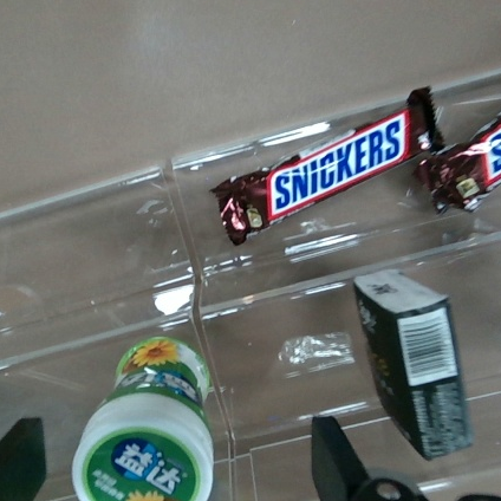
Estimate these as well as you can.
1. In the direction the gripper is pointing, how far off is the green gum?
1.6 cm
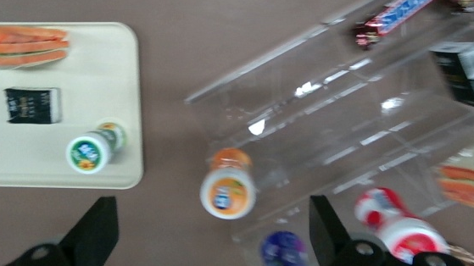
2. In the direction the gripper is pointing, how far off is the tray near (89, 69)?
a: 59.6 cm
b: 36.2 cm
b: 36.2 cm
